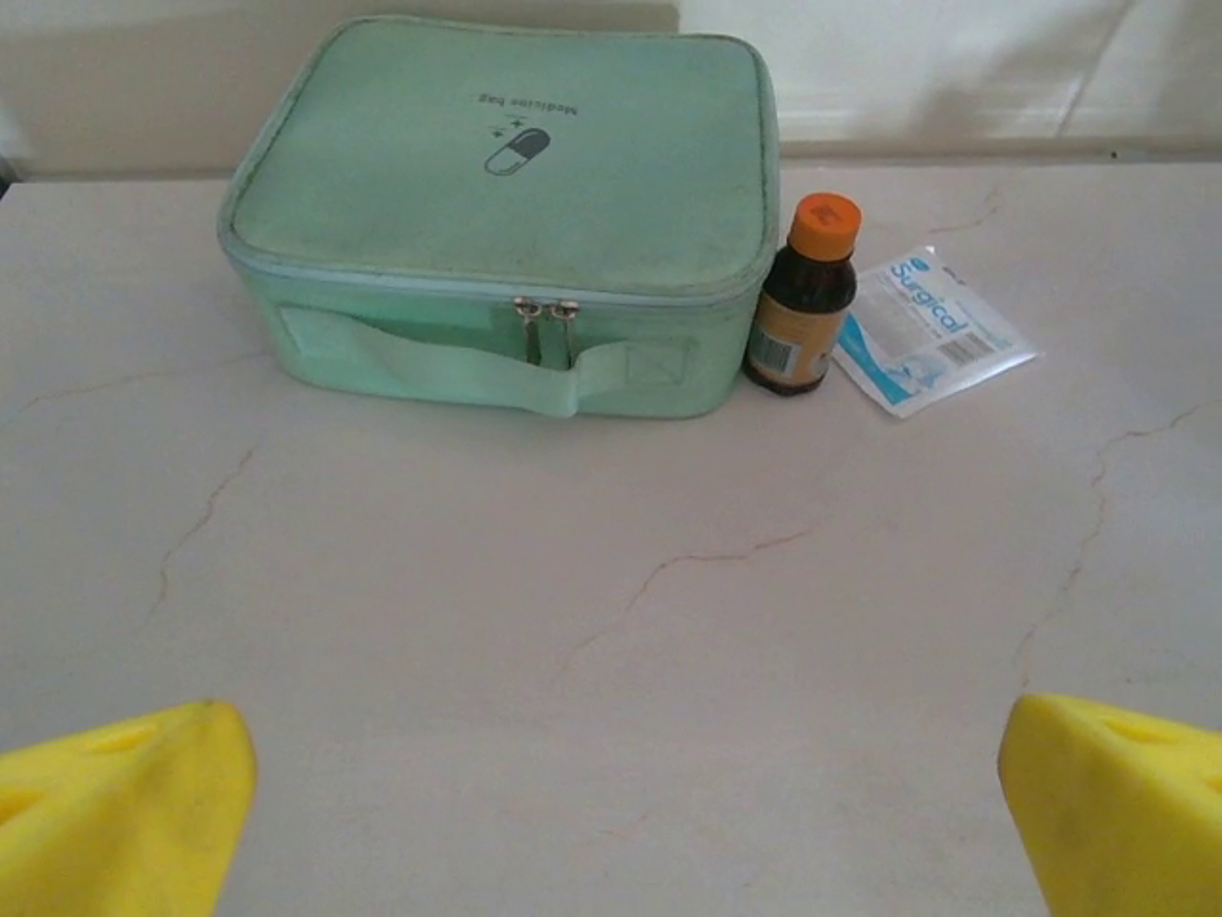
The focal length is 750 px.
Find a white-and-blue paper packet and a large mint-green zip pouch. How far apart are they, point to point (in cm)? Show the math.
White-and-blue paper packet: pixel (930, 337), depth ≈ 41.3 cm
Large mint-green zip pouch: pixel (506, 193), depth ≈ 34.7 cm
Offset across the image ≈ 23.1 cm
Depth offset = 41.3 - 34.7 = 6.6 cm
Distance = √(offset across the image² + depth offset²) = √(23.1² + 6.6²) = 24.0 cm
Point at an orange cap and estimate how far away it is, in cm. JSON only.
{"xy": [825, 228], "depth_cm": 32.0}
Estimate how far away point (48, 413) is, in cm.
38.0
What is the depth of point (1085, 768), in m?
0.078
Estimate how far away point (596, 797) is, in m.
0.281
